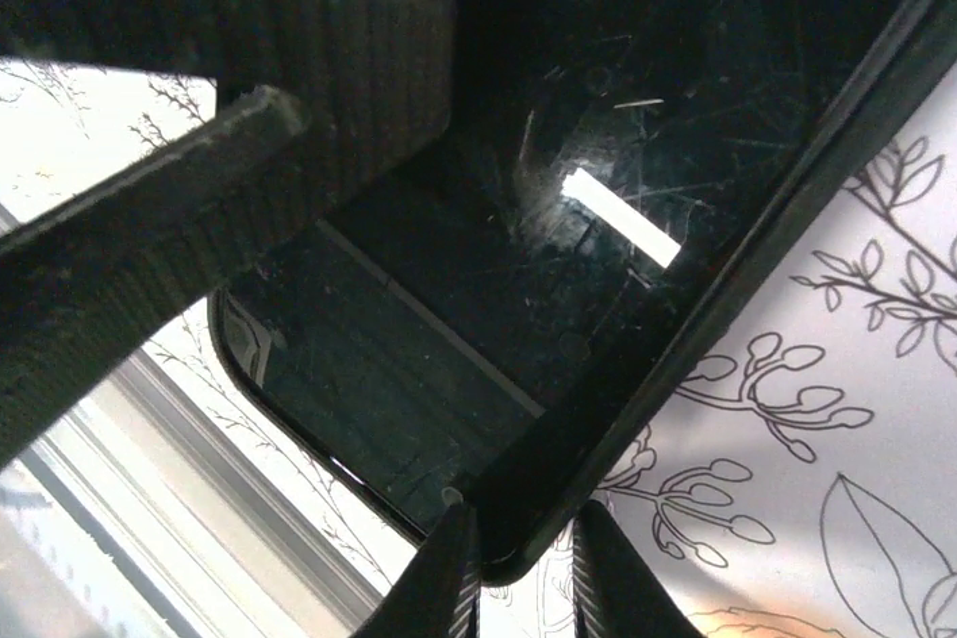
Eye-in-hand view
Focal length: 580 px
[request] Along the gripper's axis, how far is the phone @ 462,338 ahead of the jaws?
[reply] around 0.007 meters
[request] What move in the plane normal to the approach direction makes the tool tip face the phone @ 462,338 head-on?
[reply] 0.011 meters to the left, 0.032 meters up
